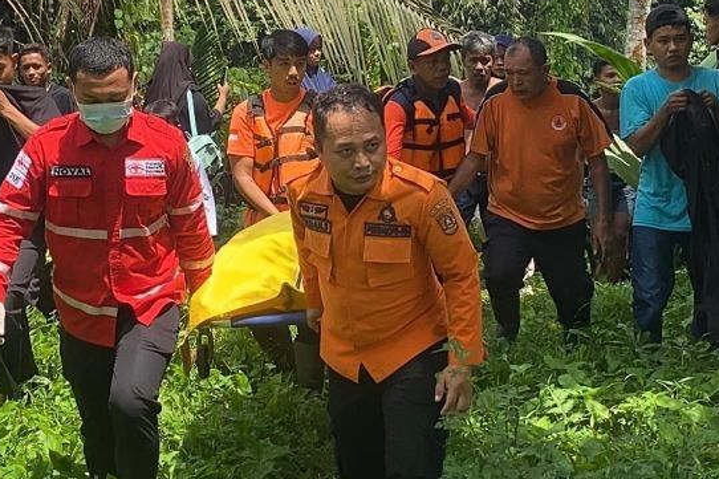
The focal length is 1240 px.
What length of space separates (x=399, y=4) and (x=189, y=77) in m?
1.55

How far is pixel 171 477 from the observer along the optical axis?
5.04 m

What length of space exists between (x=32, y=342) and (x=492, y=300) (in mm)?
2553

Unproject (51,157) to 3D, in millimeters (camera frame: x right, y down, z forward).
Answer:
(-1057, -282, 4228)

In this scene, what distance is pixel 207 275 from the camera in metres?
4.57

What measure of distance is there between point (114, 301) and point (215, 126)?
4.98m

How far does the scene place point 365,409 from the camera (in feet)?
13.3

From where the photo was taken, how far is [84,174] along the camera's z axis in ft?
13.8

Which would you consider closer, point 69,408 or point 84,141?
point 84,141

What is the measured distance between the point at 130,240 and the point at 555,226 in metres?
2.60

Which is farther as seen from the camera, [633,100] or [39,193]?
[633,100]

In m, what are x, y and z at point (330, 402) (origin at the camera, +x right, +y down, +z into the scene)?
(-0.09, 0.54, 4.13)

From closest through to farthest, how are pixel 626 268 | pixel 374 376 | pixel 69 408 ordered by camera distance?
1. pixel 374 376
2. pixel 69 408
3. pixel 626 268

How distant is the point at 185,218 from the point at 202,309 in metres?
0.40

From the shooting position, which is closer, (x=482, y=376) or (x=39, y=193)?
(x=39, y=193)

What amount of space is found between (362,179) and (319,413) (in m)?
2.27

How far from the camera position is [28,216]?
4.22m

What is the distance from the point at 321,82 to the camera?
22.9ft

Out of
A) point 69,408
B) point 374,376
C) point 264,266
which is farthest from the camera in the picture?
point 69,408

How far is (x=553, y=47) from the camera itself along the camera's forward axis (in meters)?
17.2

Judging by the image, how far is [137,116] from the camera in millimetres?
4356

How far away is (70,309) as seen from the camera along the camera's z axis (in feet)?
14.4

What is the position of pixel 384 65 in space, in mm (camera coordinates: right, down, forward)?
(151, -1072, 7685)
